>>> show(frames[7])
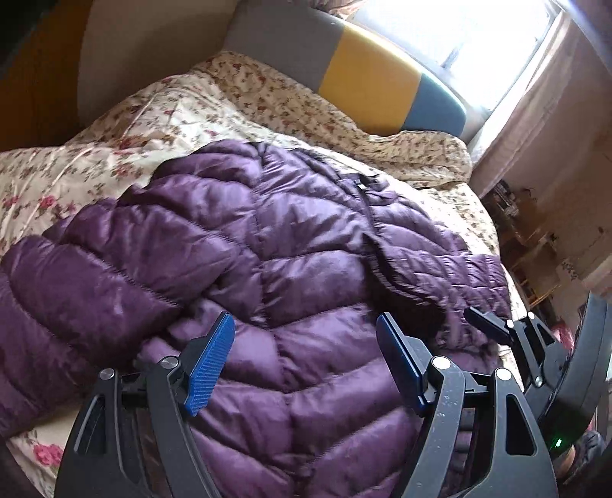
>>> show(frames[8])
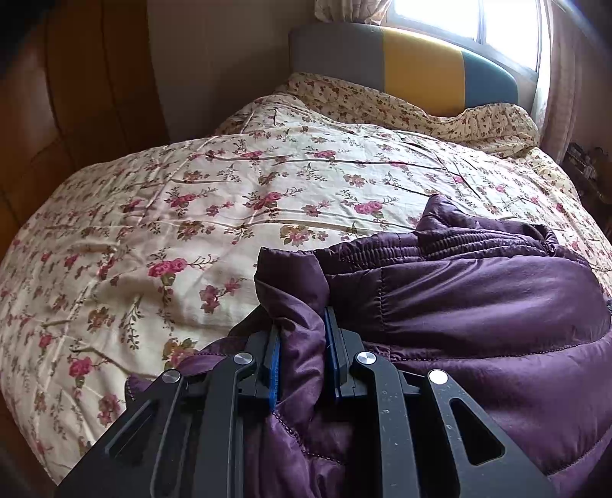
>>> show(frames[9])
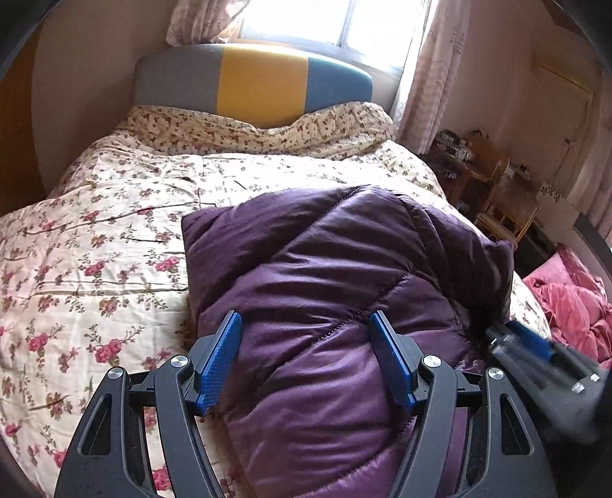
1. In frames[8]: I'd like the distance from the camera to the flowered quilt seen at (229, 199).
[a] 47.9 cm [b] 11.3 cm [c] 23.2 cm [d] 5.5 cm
c
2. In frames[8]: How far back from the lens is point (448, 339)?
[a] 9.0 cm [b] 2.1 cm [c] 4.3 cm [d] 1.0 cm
a
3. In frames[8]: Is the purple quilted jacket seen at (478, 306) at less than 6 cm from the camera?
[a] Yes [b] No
b
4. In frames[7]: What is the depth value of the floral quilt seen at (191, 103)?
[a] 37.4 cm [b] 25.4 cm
a
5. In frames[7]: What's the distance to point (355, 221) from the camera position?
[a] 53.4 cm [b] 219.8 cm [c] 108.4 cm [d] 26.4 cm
d
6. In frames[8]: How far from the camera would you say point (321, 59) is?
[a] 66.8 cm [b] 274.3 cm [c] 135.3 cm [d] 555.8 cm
a
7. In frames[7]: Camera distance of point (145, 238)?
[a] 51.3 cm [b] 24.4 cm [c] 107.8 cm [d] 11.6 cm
d
